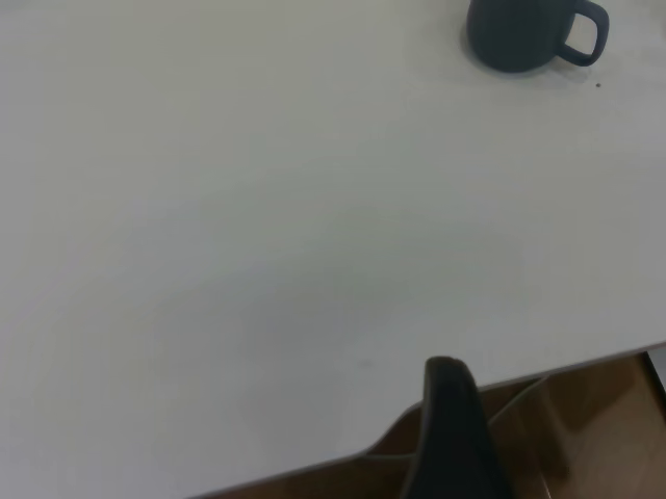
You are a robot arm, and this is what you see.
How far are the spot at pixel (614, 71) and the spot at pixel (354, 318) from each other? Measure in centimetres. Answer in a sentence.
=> Measured in 3D, the distance from the spot at pixel (614, 71) to the spot at pixel (354, 318) is 34.4cm.
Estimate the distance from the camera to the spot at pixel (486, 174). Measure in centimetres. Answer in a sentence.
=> The camera is separated from the spot at pixel (486, 174) by 54.5cm.
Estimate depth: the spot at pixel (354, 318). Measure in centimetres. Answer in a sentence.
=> In this image, the depth of the spot at pixel (354, 318) is roughly 48.7cm.
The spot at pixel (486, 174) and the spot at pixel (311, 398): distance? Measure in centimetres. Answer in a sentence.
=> The distance from the spot at pixel (486, 174) to the spot at pixel (311, 398) is 24.2cm.
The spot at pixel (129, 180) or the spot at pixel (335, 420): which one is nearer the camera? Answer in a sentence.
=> Of the spot at pixel (335, 420) and the spot at pixel (129, 180), the one nearer the lens is the spot at pixel (335, 420).
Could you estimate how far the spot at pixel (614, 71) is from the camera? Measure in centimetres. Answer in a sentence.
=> Along the camera's viewing axis, the spot at pixel (614, 71) is 59.5cm out.
